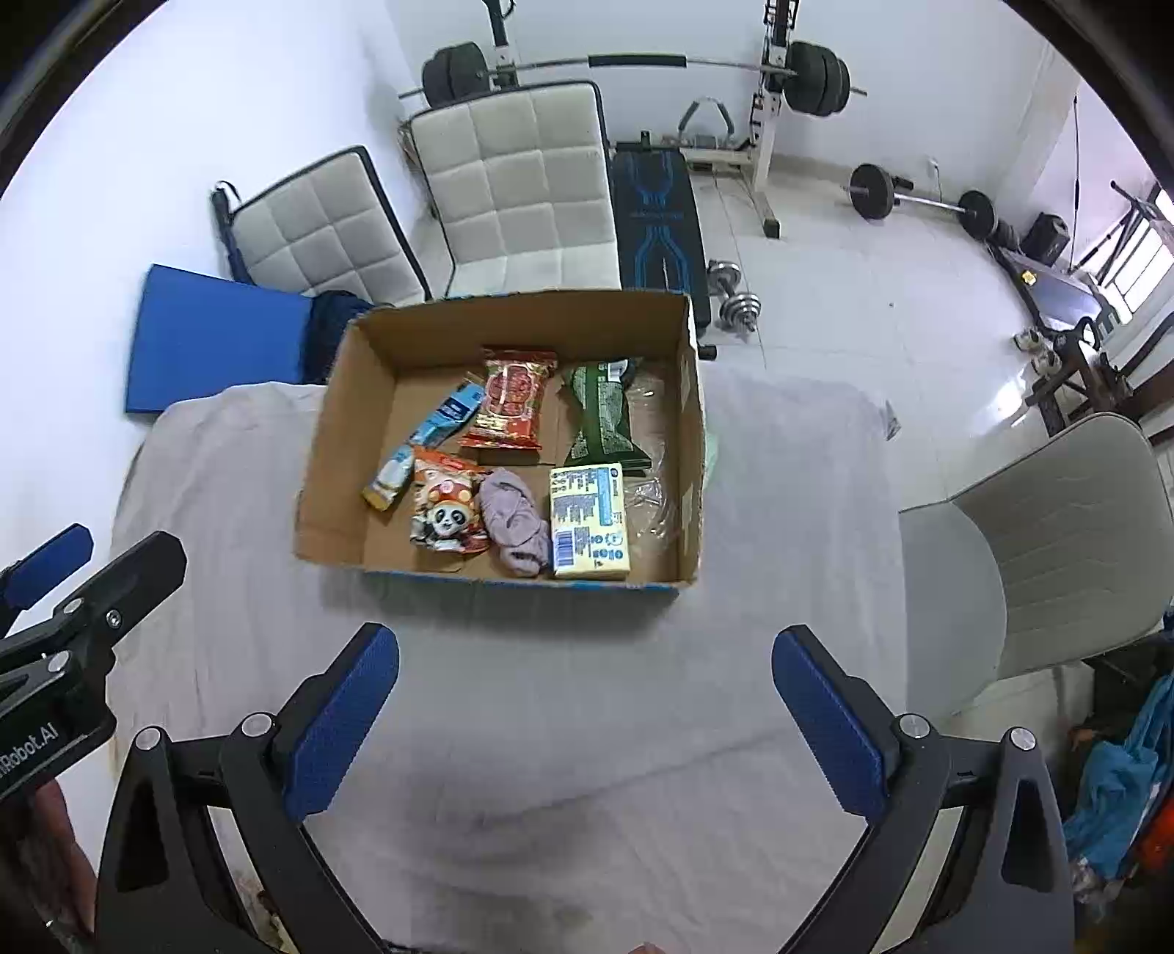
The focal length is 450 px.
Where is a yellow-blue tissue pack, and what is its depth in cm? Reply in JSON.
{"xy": [591, 522], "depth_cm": 36.7}
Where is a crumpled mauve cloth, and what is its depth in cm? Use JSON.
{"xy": [518, 522], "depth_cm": 38.3}
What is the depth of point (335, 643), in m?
0.403
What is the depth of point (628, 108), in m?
1.355
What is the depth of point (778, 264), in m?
1.419
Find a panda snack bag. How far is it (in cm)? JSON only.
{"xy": [446, 511], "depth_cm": 39.3}
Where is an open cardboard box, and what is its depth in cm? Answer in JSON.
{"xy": [323, 470], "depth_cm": 37.1}
